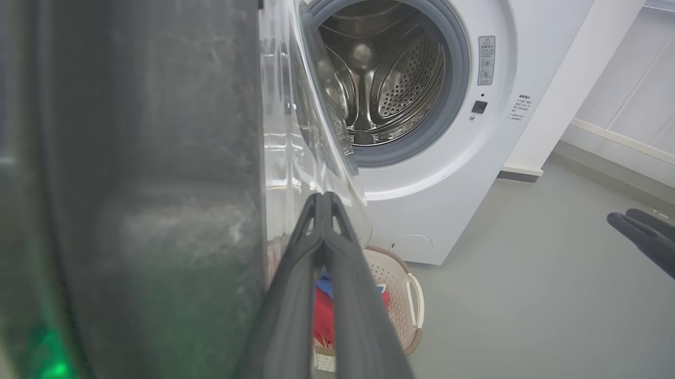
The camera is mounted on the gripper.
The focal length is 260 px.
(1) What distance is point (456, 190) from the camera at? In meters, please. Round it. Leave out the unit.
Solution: 0.58
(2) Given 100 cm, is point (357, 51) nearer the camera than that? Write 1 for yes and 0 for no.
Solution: 1
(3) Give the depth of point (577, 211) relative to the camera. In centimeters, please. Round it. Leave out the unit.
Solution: 111
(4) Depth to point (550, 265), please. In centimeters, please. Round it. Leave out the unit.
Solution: 83
